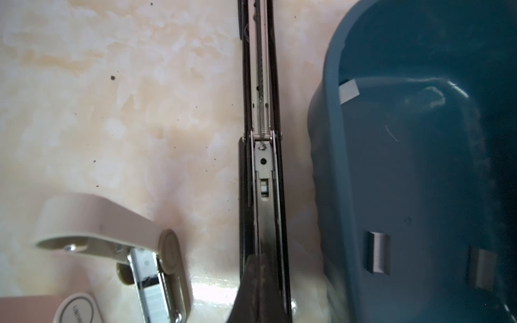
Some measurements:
how far do I still have to push forward to be even with the bin at (330, 140)
Give it in inches. Return JSON.
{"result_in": 0.4}

Is the arm lined up on the unfolded stapler at (264, 167), give or take 0.6 in? Return JSON.
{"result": false}

Estimate the distance from the camera to the unfolded stapler at (264, 167). Give it in inches. Return JSON.
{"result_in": 4.5}

How far above or below the gripper's pointing line is the bin at (330, 140) in the wrist camera image in inches? Return JSON. Count down as positive.
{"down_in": -2.4}

Identify whether the bin at (330, 140) is left or right of the gripper in the image. Return JSON.
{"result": "right"}

